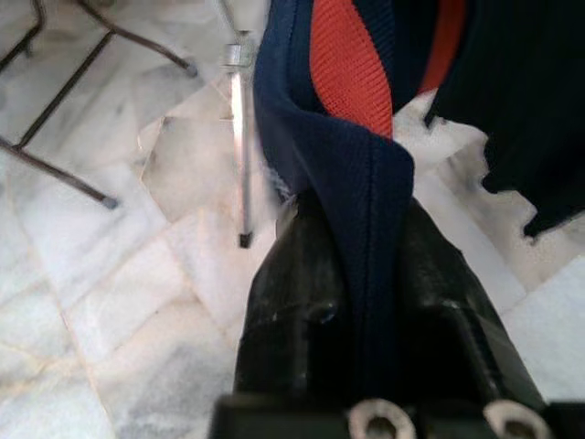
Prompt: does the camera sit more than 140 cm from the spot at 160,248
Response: no

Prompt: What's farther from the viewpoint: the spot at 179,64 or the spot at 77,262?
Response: spot at 179,64

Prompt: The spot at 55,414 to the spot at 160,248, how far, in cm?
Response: 36.6

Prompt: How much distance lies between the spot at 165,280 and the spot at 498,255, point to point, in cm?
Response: 70.9

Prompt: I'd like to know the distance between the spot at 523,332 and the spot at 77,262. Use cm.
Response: 95.0

